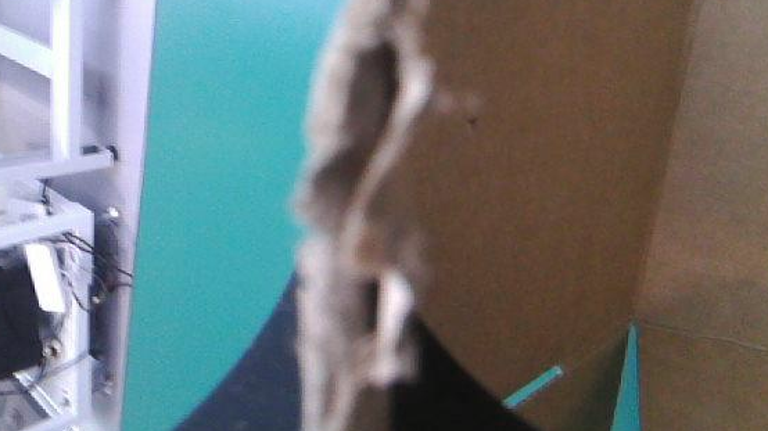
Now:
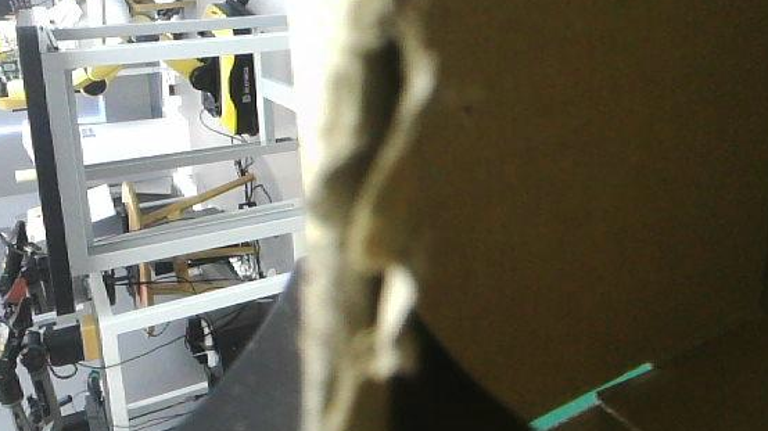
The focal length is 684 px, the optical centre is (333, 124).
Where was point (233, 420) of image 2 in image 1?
on the gripper
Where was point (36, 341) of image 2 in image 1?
out of view
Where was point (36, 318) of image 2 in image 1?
out of view
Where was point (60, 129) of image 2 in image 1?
out of view
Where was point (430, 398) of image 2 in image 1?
on the gripper
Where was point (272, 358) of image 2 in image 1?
on the gripper
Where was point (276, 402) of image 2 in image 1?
on the gripper
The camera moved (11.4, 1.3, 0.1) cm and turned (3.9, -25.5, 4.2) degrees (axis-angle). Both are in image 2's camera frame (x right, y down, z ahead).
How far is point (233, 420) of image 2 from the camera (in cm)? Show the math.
Match in image 1: it moves with the camera, so can't triangulate
Estimated depth ~ 7.1 cm
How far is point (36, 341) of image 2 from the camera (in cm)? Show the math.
Match in image 1: out of view, so can't triangulate
Estimated depth ~ 304.5 cm
